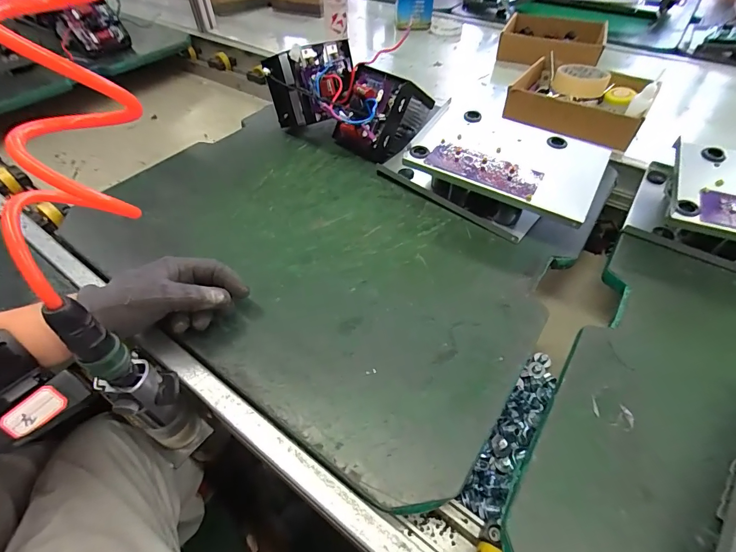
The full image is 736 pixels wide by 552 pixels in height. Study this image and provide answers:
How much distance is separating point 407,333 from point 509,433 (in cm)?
14.2

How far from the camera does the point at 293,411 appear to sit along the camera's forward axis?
1.047 ft

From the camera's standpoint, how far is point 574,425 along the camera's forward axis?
1.020ft

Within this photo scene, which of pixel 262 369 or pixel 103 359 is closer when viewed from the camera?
pixel 103 359

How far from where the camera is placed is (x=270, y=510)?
0.859 metres

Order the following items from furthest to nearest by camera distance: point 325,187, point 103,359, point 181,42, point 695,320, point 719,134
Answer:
point 719,134
point 181,42
point 325,187
point 695,320
point 103,359

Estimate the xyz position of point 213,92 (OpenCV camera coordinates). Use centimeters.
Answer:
(-40.9, -48.5, 97.3)

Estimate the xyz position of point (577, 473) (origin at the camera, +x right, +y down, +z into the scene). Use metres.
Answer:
(0.164, 0.155, 0.288)

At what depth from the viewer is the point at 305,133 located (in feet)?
2.066

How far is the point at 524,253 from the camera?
442mm

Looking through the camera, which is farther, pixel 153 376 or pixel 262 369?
pixel 262 369

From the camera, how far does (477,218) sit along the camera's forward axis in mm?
485

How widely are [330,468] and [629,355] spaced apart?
0.298 meters

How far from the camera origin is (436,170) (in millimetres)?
465

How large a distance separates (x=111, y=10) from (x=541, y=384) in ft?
4.365

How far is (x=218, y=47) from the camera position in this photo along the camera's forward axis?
103.4 centimetres

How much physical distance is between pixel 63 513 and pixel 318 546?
1.786ft

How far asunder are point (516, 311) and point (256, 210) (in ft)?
1.188

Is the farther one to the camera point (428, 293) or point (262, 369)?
point (428, 293)

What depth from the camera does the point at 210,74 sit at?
98.5 cm

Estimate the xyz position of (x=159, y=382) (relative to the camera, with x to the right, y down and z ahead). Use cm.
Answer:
(-18.0, 9.3, 31.8)

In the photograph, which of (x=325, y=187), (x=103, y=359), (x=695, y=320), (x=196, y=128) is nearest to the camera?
(x=103, y=359)

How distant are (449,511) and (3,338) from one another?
384 millimetres
